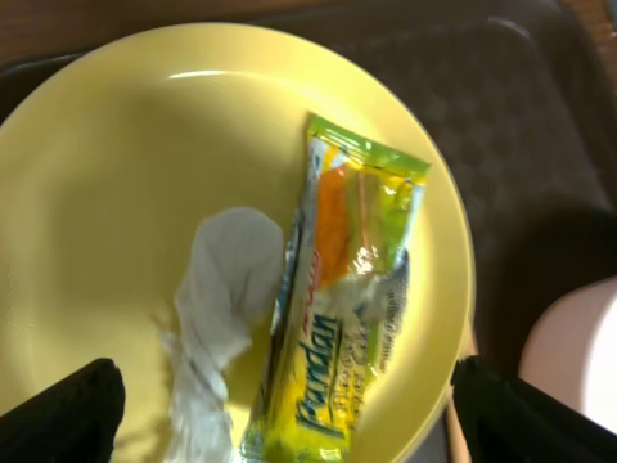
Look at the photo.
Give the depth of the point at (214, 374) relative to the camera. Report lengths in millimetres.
147 mm
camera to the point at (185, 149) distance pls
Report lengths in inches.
6.6 in
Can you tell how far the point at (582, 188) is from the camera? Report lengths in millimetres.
217 mm
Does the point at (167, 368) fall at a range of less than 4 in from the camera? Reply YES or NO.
NO
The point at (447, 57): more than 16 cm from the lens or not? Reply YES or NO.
YES
